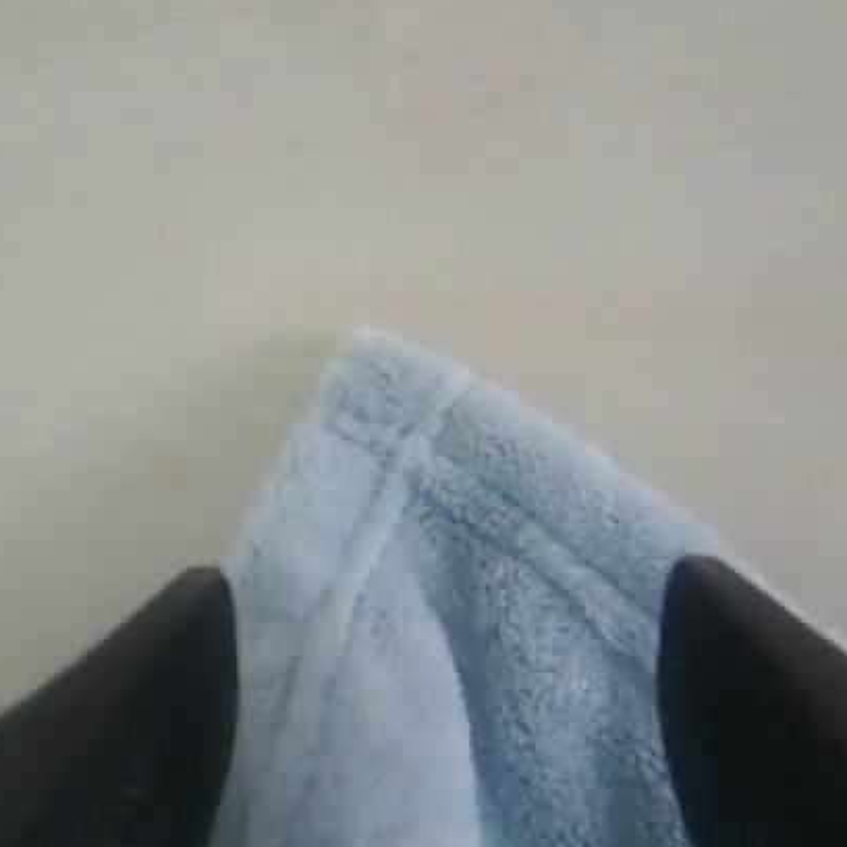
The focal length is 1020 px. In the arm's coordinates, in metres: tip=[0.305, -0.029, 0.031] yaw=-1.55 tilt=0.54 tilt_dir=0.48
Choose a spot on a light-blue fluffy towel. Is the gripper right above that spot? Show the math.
Light-blue fluffy towel: at (495, 665)
Where the gripper would land: (520, 649)
Offset right in the picture ≈ -0.004 m
Offset up in the picture ≈ -0.003 m
Picture right, in the arm's axes = (cos(yaw), sin(yaw)) = (cos(-1.55), sin(-1.55)) = (0.021, -1.000)
Picture up, in the arm's axes = (-sin(yaw), cos(yaw)) = (1.000, 0.021)
Move = offset right × picture right + offset up × picture up = -0.004 × (0.021, -1.000) + (-0.003) × (1.000, 0.021) = (-0.003, 0.004) m
Target = tip + move = (0.305, -0.029) + (-0.003, 0.004) = (0.302, -0.025) m
Length of the move = √((-0.003)² + 0.004²) = 0.005 m
Lined up (within 0.02 m)? 0.005 < 0.02, so yes
